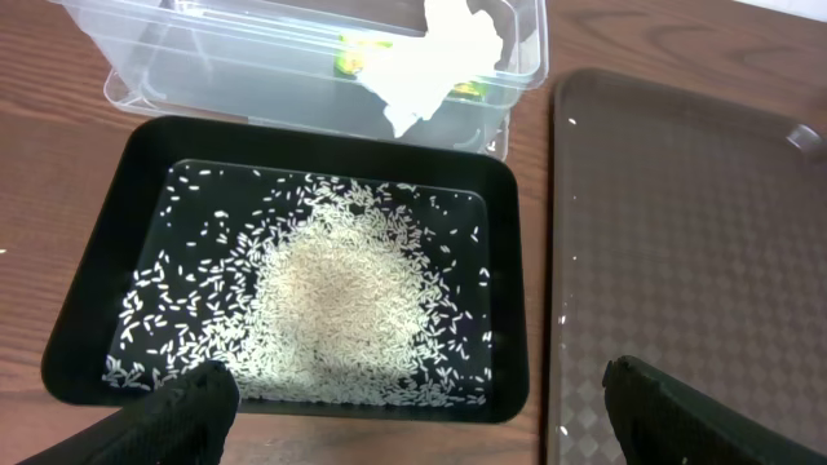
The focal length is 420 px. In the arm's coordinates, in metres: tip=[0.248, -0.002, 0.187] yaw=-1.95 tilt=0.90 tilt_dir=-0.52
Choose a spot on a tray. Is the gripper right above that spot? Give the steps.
Tray: pixel (237, 160)
Going straight down, the gripper lands at: (363, 408)
Offset right in the image ≈ -0.106 m
Offset up in the image ≈ 0.175 m
Image right, in the arm's axes = (cos(yaw), sin(yaw)) = (cos(-1.95), sin(-1.95)) = (-0.370, -0.929)
Image up, in the arm's axes = (-sin(yaw), cos(yaw)) = (0.929, -0.370)
Move = offset right · image right + offset up · image up = -0.106 · (-0.370, -0.929) + 0.175 · (0.929, -0.370) = (0.202, 0.034) m
New position = tip + move = (0.248, -0.002) + (0.202, 0.034) = (0.450, 0.032) m
Length of the move = √(0.202² + 0.034²) = 0.205 m
Lined up (within 0.02 m)? 0.205 ≥ 0.02, so no
